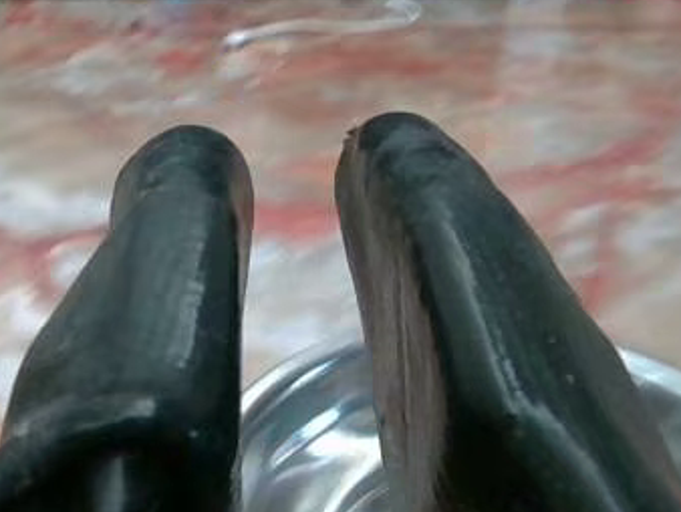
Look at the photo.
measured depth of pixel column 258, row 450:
8.9 in
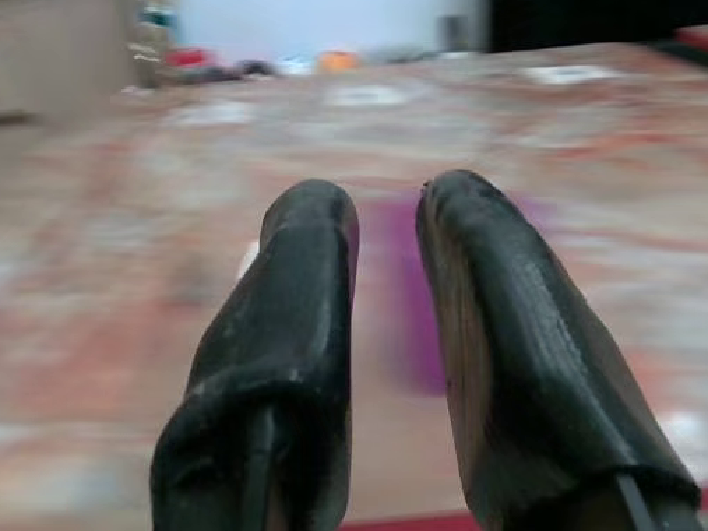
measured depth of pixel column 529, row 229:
3.0 in
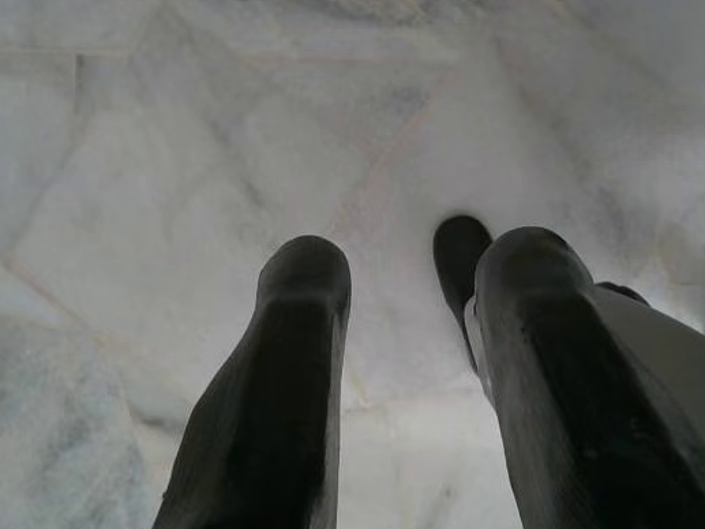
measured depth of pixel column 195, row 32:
22.9 in
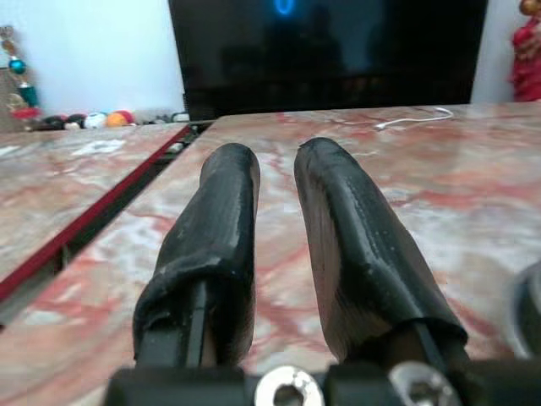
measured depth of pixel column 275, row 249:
14.4 in
